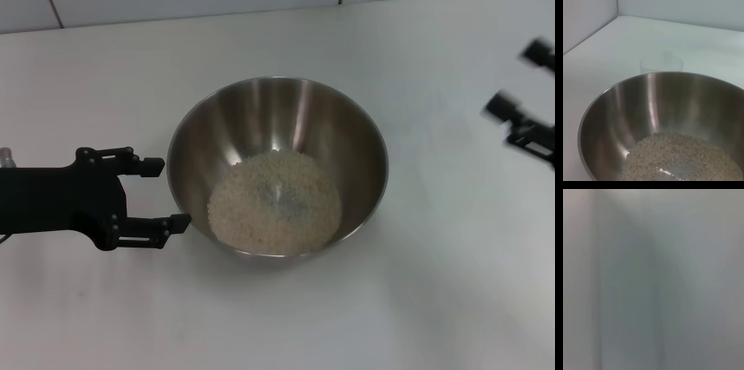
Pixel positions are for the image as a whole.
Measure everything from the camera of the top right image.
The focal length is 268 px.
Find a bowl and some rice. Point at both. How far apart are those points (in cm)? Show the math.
Bowl: pixel (692, 102), depth ≈ 39.6 cm
Rice: pixel (681, 156), depth ≈ 36.4 cm
Difference across the image ≈ 7.3 cm
Depth difference = 39.6 - 36.4 = 3.2 cm
Total distance = √(difference across the image² + depth difference²) = √(7.3² + 3.2²) = 8.0 cm
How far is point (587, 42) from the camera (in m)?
0.674
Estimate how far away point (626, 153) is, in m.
0.358
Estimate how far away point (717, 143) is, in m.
0.375
